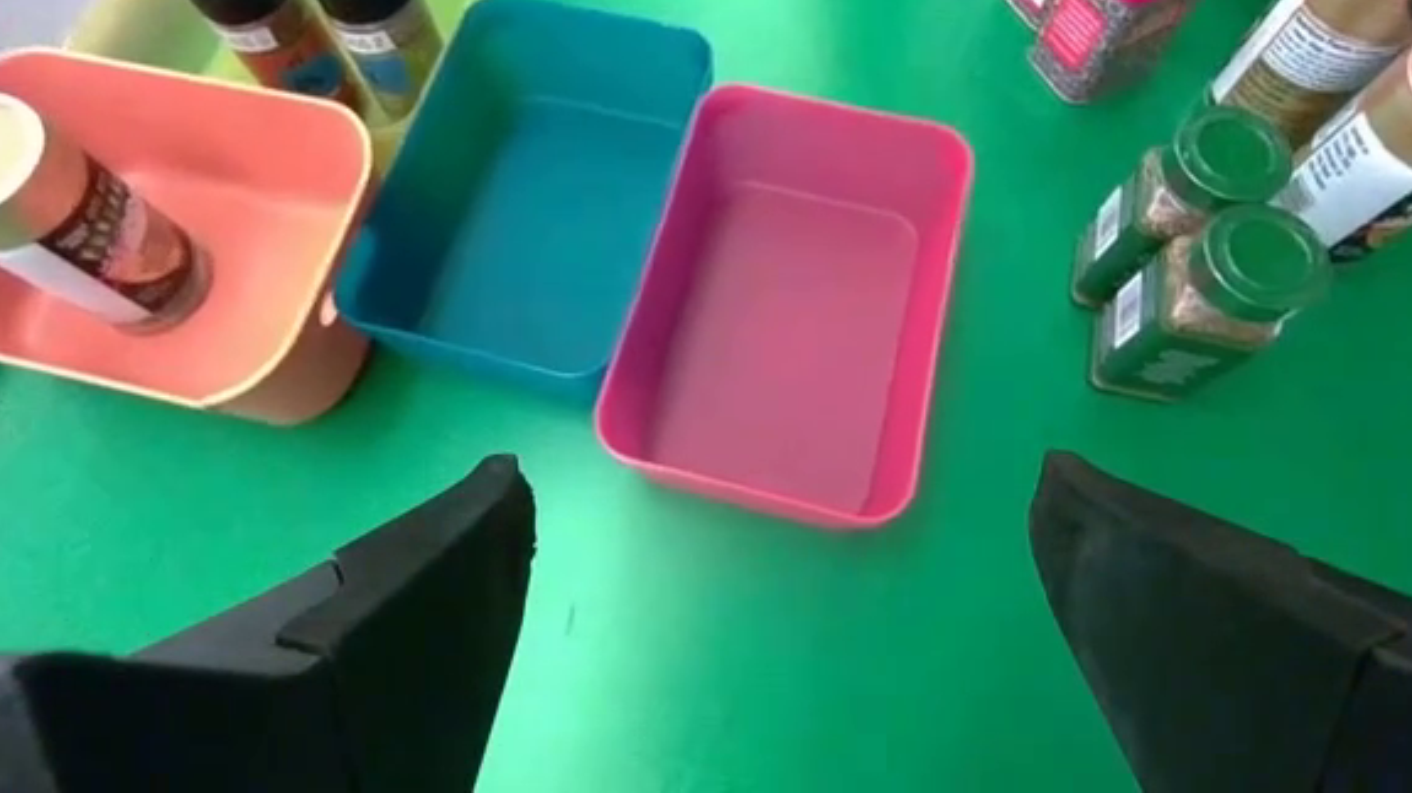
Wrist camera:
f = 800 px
Query: Which way, left or right, should the dark-lidded jar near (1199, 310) be dragged across the image to reach the orange tray near (244, 155)?
Result: Left
Query: Does the dark-lidded jar measure under 10 cm across? (Y/N)
Result: Y
Query: With respect to the picture, does the orange tray near (244, 155) head down or up to reach the dark-lidded jar?
Result: Down
